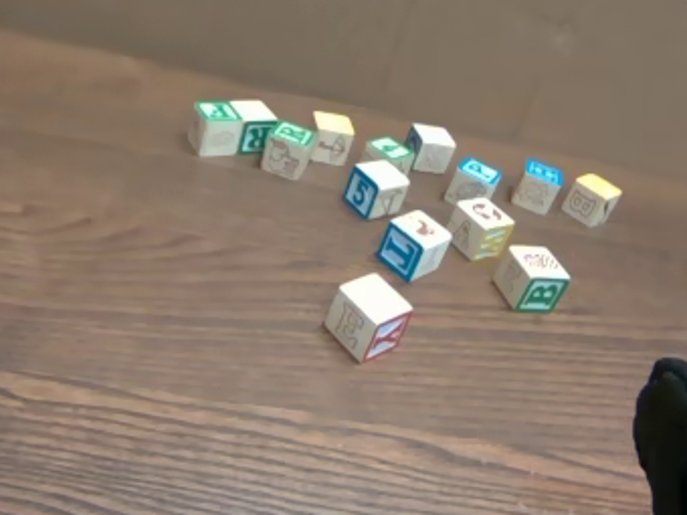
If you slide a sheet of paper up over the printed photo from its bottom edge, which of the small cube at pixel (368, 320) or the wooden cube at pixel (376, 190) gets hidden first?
The small cube
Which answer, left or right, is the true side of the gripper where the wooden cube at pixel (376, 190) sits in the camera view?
Right
